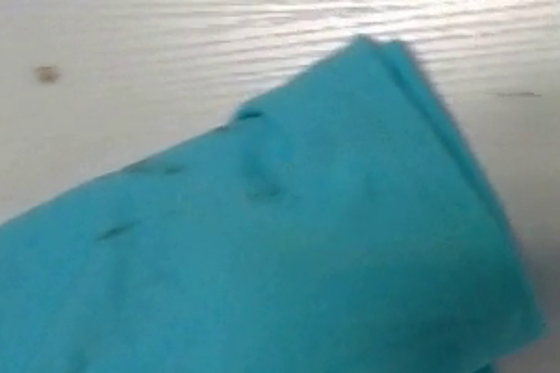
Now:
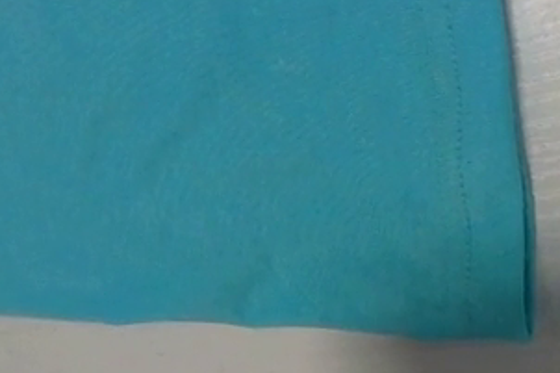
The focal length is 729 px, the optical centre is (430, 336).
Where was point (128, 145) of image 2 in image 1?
out of view
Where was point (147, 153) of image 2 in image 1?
out of view
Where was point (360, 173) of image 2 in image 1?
out of view
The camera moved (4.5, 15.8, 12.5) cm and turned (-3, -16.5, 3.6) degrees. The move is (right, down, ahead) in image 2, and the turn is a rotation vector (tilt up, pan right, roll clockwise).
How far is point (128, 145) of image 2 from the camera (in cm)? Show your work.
Match in image 1: out of view, so can't triangulate
Depth by eye ≈ 20.0 cm
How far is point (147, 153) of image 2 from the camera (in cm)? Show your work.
Match in image 1: out of view, so can't triangulate
Depth by eye ≈ 19.9 cm
